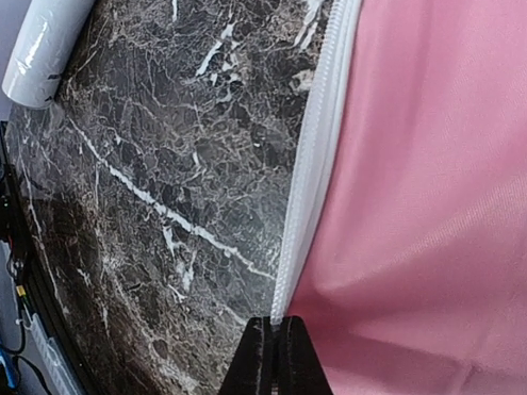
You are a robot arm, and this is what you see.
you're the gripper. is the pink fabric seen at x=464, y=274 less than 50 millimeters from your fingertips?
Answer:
No.
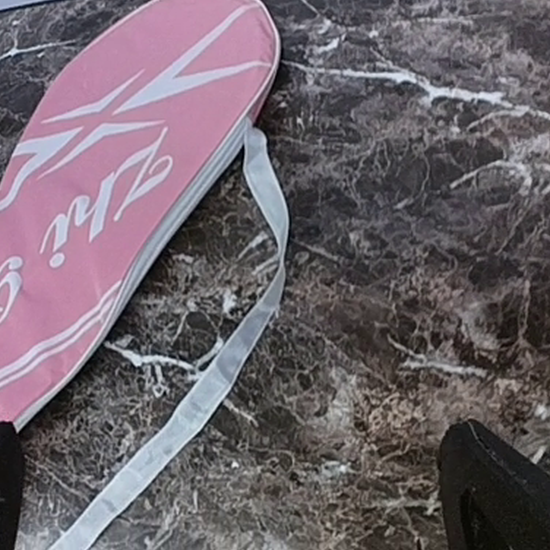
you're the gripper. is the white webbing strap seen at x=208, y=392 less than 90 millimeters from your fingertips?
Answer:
No.
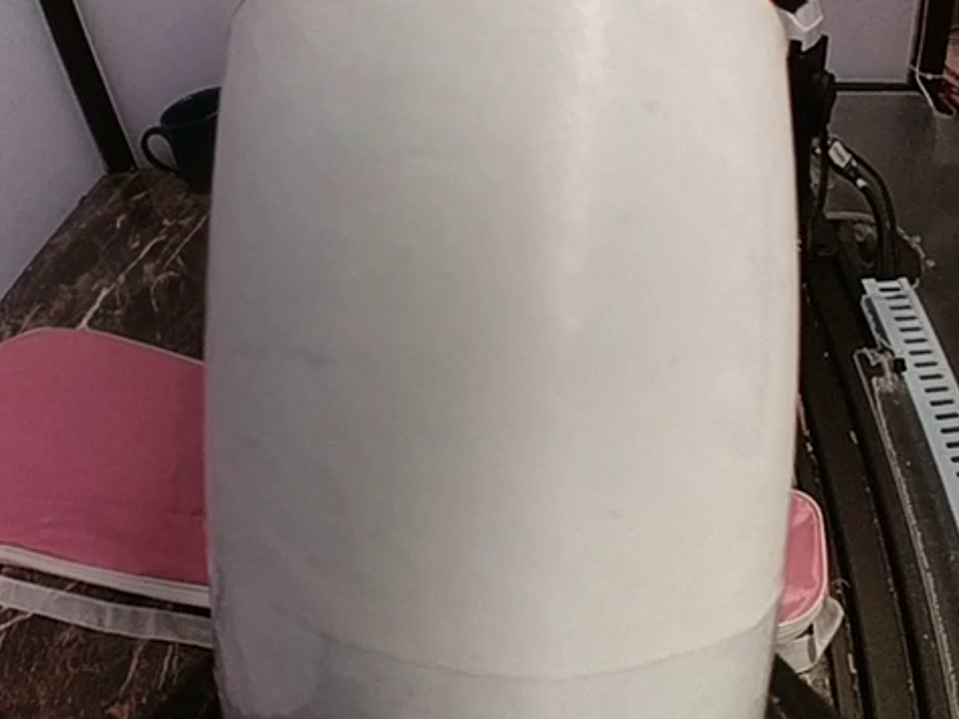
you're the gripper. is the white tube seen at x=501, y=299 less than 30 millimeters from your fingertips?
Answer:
No.
